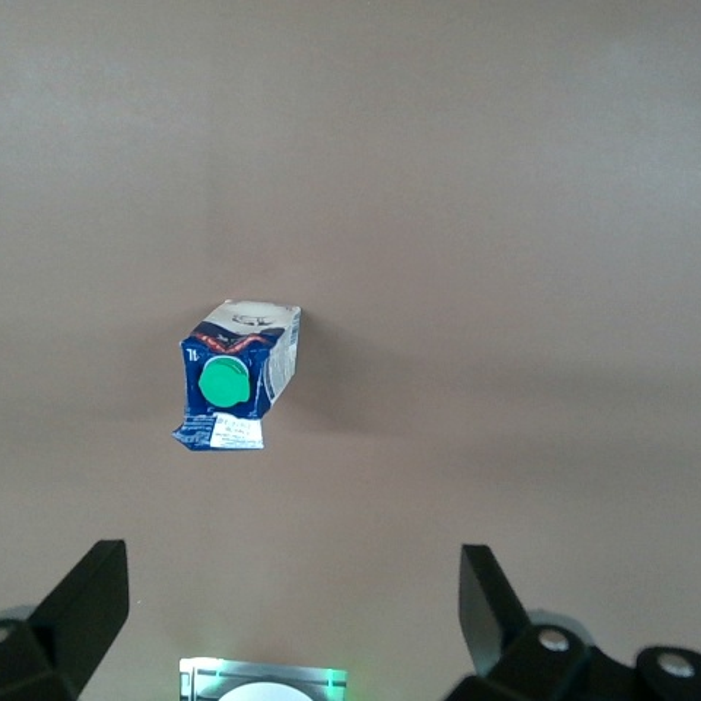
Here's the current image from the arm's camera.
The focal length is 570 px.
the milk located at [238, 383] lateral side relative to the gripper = left
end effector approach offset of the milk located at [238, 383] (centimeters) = 20.9
